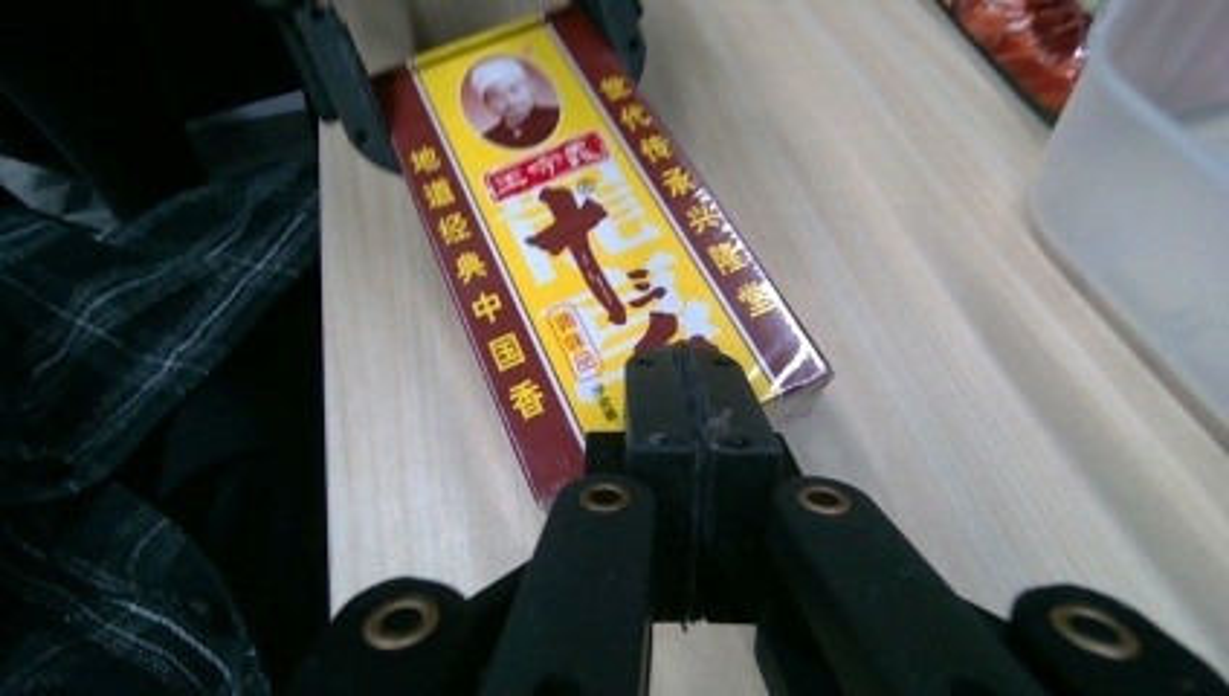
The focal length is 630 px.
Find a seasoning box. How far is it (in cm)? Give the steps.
Location: (598, 265)
Edge pixels: (452, 296), (708, 194)
Span in pixels = sqrt((708 - 452)^2 + (296 - 194)^2) = 276 px
Actual span ≈ 5.7 cm
Depth = focal length * actual span / span in pixels = 630 * 5.7 / 276 = 13.0 cm
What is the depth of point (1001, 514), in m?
0.14
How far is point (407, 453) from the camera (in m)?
0.16
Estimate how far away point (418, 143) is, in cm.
14.6
